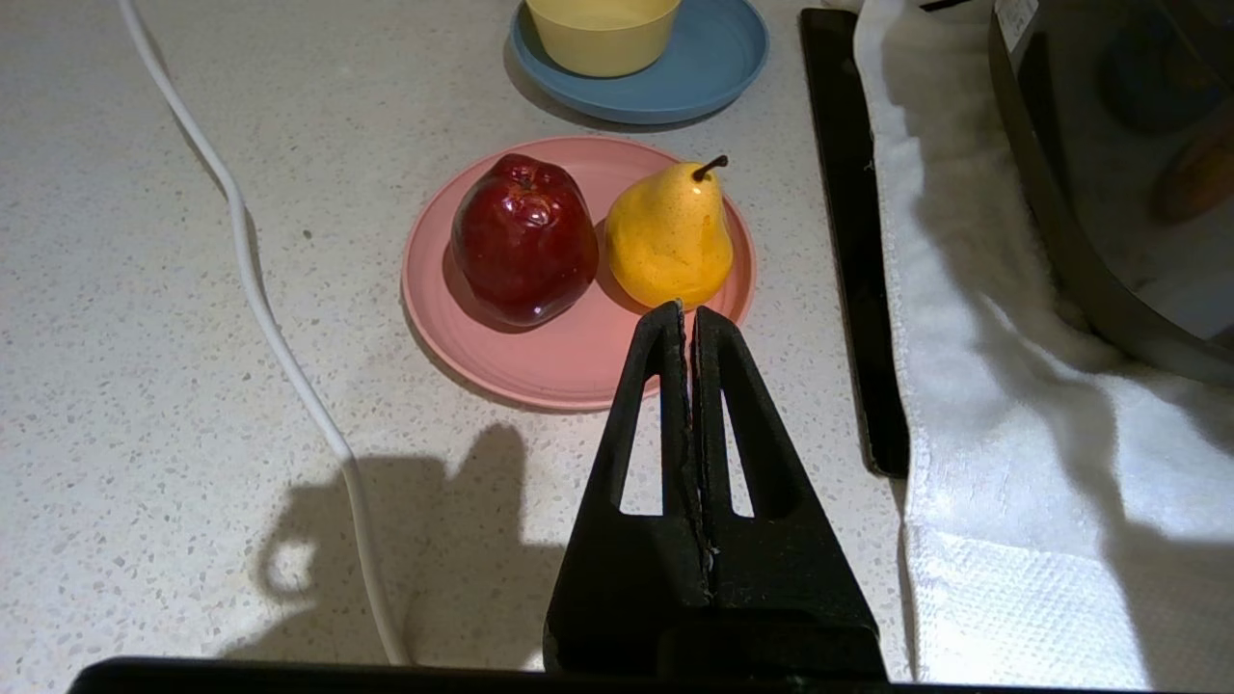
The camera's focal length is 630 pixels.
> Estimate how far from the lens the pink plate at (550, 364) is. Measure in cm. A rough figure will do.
33 cm
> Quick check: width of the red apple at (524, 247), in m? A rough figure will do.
0.07 m
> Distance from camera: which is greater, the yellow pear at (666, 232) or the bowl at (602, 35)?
the bowl
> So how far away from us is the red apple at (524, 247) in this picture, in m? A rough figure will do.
0.29 m
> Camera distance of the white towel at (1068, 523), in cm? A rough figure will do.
30 cm
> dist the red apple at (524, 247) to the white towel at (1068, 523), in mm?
293 mm
